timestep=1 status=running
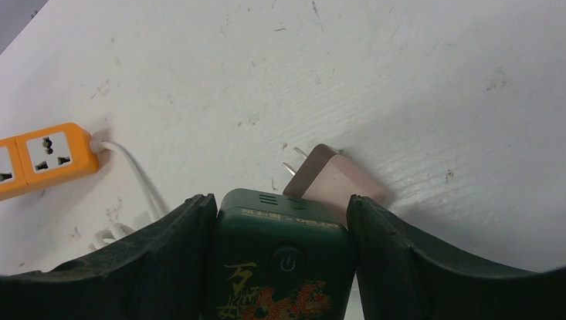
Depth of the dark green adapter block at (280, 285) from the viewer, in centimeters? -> 11.9 cm.
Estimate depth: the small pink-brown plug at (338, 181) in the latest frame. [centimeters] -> 18.1 cm.
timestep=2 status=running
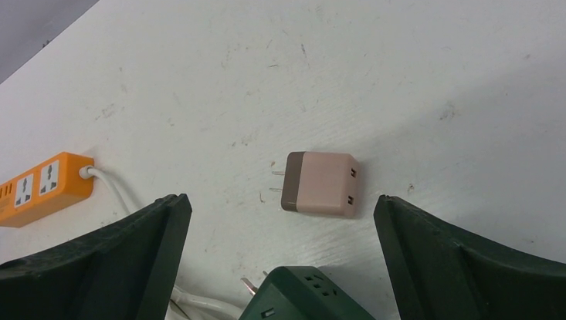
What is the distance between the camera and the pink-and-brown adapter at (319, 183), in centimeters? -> 21.5 cm.
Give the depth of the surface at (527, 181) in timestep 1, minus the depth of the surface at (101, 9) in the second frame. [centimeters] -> -32.9 cm.
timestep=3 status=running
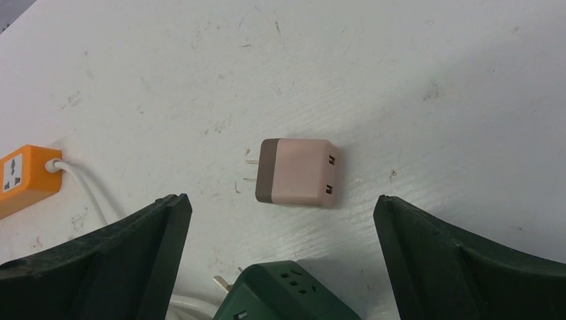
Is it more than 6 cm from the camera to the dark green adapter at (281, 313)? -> Yes.
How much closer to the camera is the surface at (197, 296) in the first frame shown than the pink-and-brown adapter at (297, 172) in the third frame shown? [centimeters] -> 8.2 cm.
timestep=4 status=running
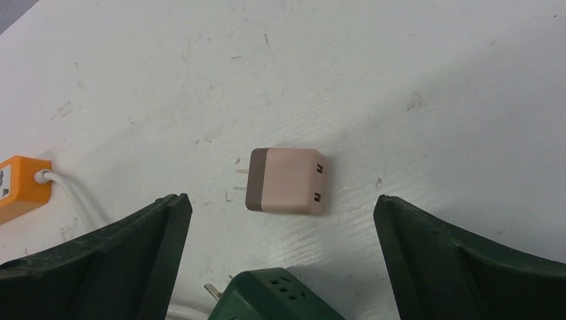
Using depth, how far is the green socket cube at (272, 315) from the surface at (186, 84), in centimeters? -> 21.6 cm.
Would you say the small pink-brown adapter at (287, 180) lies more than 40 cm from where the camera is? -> No.
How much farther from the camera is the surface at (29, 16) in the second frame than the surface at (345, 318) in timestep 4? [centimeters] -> 34.2 cm.
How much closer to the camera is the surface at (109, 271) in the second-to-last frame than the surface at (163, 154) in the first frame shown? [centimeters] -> 21.7 cm.
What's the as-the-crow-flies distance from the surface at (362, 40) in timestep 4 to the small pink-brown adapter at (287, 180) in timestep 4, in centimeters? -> 11.3 cm.
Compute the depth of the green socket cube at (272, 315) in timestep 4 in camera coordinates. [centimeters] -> 15.7 cm.
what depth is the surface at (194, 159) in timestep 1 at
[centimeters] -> 28.0 cm.
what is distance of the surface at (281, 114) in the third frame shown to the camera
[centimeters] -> 24.5 cm.
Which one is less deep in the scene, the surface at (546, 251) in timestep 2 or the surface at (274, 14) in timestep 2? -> The surface at (546, 251) in timestep 2.
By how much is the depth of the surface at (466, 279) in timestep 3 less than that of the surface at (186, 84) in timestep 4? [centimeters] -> 22.4 cm.
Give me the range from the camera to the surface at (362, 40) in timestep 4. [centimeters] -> 23.3 cm.
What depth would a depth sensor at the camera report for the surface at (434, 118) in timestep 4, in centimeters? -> 20.0 cm.
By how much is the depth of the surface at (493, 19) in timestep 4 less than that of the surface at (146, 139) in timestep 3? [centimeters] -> 11.0 cm.
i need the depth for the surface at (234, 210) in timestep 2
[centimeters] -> 27.5 cm.
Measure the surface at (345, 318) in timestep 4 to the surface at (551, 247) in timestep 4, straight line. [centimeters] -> 11.4 cm.
